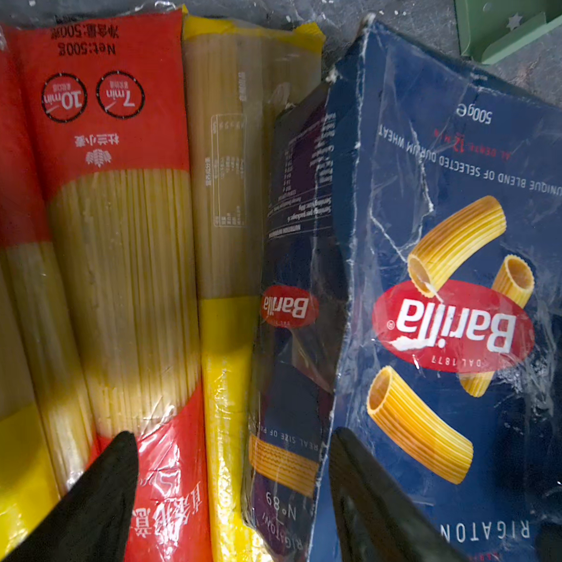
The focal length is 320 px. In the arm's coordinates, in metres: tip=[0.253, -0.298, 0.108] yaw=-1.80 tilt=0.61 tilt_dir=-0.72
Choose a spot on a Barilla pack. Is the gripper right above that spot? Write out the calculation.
Barilla pack: pixel (422, 333)
Where the gripper would land: (194, 394)
Offset right in the image ≈ 0.077 m
Offset up in the image ≈ 0.030 m
Image right, in the arm's axes = (cos(yaw), sin(yaw)) = (cos(-1.80), sin(-1.80)) = (-0.227, -0.974)
Image up, in the arm's axes = (-sin(yaw), cos(yaw)) = (0.974, -0.227)
Move = offset right × image right + offset up × image up = 0.077 × (-0.227, -0.974) + 0.030 × (0.974, -0.227) = (0.012, -0.082) m
Goal = tip + move = (0.253, -0.298) + (0.012, -0.082) = (0.265, -0.380) m
Distance to move = √(0.012² + (-0.082)²) = 0.083 m
Lined up (within 0.02 m)? 0.083 ≥ 0.02, so no
